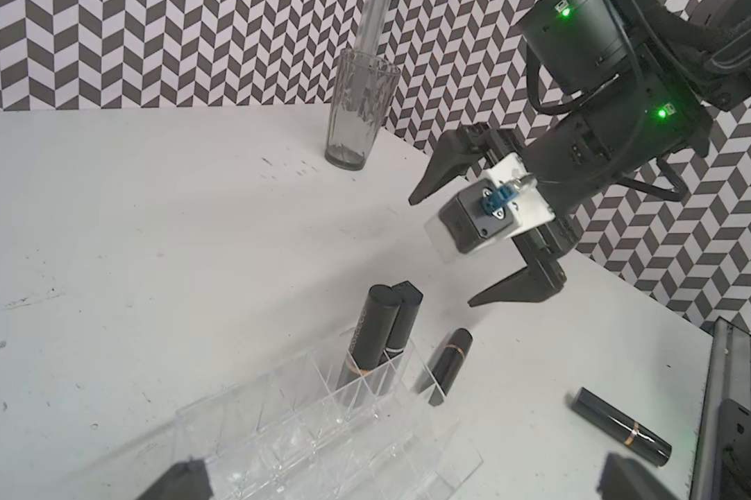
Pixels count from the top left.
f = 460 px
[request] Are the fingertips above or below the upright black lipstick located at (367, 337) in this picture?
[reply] Below
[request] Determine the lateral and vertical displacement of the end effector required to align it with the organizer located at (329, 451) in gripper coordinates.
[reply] Left: 3.4 centimeters, down: 17.4 centimeters
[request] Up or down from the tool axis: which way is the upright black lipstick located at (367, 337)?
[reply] Down
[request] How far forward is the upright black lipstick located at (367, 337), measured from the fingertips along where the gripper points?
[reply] 17.9 centimeters
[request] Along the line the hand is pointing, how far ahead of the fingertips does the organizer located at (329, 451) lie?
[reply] 13.2 centimeters
